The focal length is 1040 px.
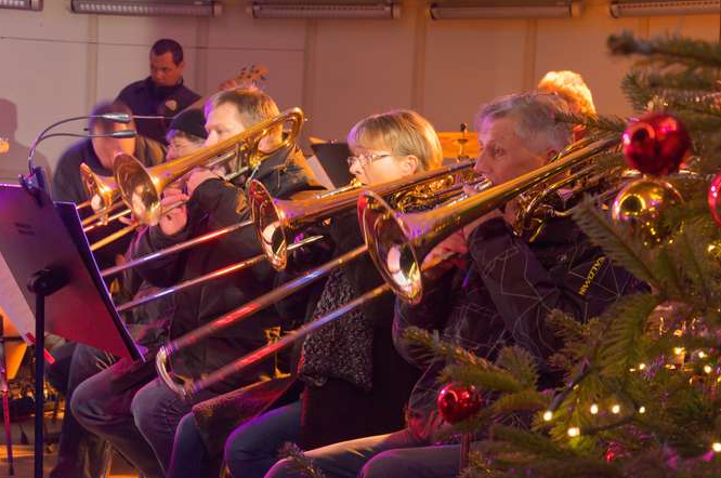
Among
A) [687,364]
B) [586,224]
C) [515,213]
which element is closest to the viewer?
[586,224]

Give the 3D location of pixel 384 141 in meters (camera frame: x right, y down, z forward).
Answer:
(0.07, -0.27, 2.91)

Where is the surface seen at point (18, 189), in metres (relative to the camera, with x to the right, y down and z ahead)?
(-0.76, -0.11, 2.33)

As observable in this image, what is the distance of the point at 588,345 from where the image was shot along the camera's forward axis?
4.03ft

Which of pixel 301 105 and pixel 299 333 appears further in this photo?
pixel 301 105

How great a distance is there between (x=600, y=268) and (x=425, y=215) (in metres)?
0.44

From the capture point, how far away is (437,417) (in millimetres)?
2287

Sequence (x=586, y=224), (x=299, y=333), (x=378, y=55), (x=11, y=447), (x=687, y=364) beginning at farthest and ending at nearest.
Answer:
(x=378, y=55) → (x=11, y=447) → (x=299, y=333) → (x=687, y=364) → (x=586, y=224)

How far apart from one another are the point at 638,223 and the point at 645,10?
5930 millimetres

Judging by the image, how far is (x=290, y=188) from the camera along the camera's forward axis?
3.36m

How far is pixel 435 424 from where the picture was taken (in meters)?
2.29

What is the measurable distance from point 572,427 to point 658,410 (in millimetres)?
123

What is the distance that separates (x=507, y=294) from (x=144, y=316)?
6.81 ft

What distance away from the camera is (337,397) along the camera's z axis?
2.74 meters

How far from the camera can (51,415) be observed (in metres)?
5.59

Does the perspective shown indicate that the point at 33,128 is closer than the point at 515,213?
No

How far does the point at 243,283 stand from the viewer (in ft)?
11.0

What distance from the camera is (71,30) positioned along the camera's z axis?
806 centimetres

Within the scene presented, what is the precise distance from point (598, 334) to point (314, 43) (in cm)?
700

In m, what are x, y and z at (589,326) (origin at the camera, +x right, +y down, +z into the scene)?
(0.30, 0.12, 1.38)

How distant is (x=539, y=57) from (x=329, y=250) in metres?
4.73

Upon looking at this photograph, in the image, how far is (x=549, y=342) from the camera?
2092 mm
